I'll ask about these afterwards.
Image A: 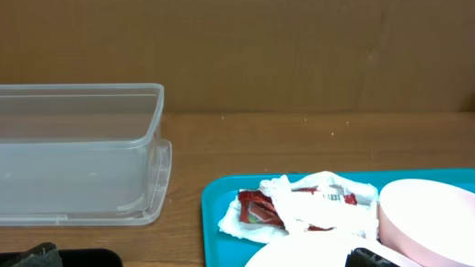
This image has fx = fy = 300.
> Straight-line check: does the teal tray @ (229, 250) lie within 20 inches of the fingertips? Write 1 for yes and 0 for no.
1
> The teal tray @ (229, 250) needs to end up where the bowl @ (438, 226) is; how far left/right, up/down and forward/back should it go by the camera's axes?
right: 8.9 inches / up: 0.8 inches / forward: 0.6 inches
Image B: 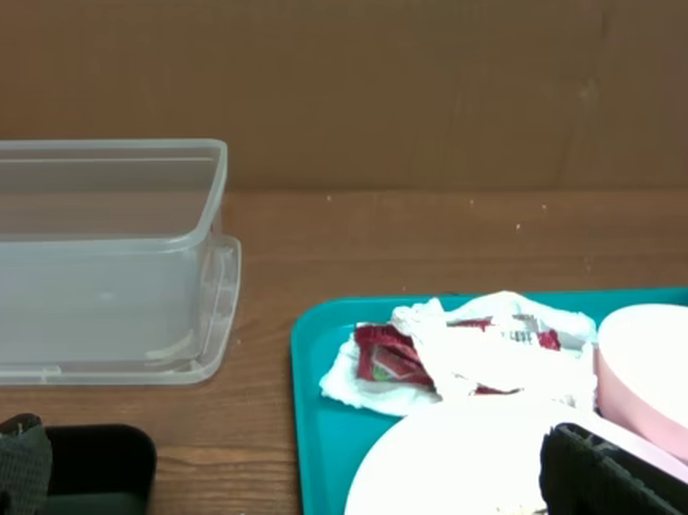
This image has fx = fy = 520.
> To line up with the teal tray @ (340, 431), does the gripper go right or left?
right
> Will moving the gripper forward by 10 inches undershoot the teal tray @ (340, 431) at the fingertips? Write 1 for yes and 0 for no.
0
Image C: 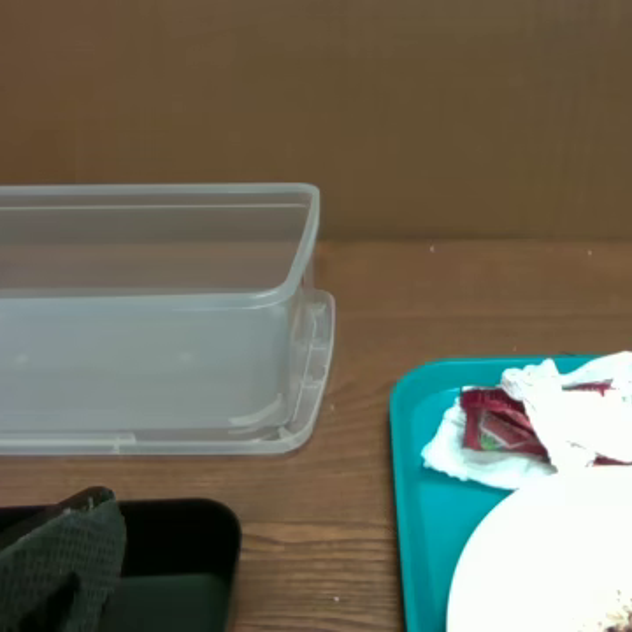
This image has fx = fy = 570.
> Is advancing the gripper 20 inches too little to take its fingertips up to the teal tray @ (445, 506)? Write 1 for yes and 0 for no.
0
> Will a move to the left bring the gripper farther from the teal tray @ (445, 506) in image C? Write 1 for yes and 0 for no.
1
